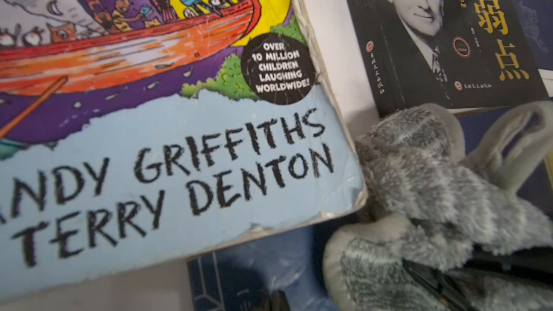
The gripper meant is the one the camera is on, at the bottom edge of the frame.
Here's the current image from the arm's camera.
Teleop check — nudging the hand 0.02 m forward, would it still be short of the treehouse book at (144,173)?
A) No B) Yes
A
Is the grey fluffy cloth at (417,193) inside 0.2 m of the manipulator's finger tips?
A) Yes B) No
A
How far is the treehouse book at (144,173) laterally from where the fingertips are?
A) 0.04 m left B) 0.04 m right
A
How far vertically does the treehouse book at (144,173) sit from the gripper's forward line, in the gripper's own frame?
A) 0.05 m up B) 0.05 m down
A
